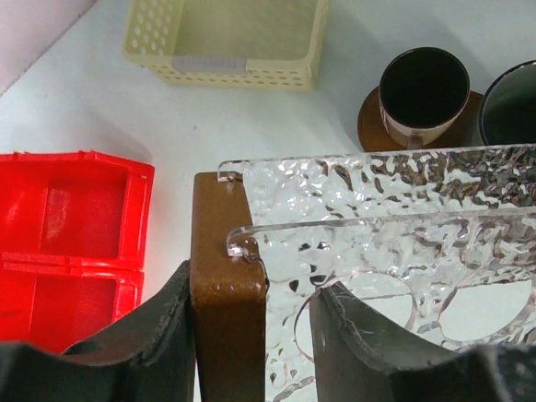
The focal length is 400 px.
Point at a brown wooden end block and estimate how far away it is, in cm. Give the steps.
Location: (227, 278)
Edge pixels: (192, 302), (264, 302)
Apparent span = 264 - 192 = 72 px
True span ≈ 1.8 cm
Depth = focal length × true span / apparent span = 400 × 1.8 / 72 = 10.0 cm
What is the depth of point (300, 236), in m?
0.109
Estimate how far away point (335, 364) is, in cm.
8.3
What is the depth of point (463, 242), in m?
0.119
